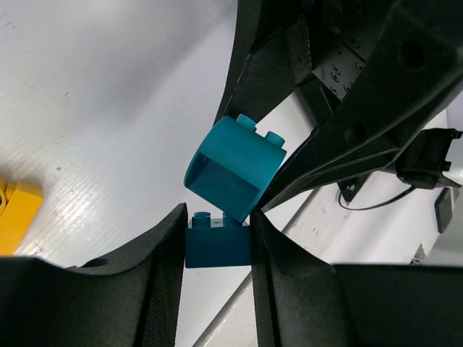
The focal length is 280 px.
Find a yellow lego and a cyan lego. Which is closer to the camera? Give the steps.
Yellow lego: at (22, 198), depth: about 20.3 cm
Cyan lego: at (235, 163), depth: about 10.9 cm
Depths: 10.9 < 20.3
Closer to the camera: cyan lego
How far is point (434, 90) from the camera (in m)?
0.067
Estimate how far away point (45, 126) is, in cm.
22.8
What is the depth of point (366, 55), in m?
0.110
